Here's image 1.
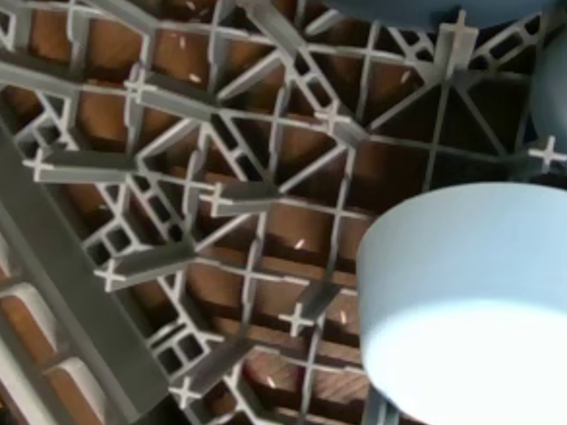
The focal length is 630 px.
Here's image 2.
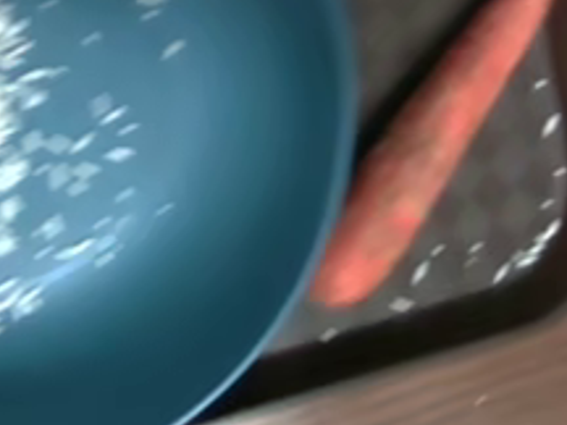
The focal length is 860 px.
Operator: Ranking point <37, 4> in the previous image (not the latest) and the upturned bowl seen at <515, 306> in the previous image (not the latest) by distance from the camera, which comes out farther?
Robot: point <37, 4> in the previous image (not the latest)
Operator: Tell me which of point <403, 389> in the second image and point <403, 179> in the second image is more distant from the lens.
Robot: point <403, 389> in the second image
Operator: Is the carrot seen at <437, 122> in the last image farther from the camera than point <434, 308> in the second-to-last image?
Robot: Yes.
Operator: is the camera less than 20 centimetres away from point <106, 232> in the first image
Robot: No.
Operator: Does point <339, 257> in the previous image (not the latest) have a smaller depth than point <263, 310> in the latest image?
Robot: No.
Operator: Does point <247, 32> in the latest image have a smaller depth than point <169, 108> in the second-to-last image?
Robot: Yes.
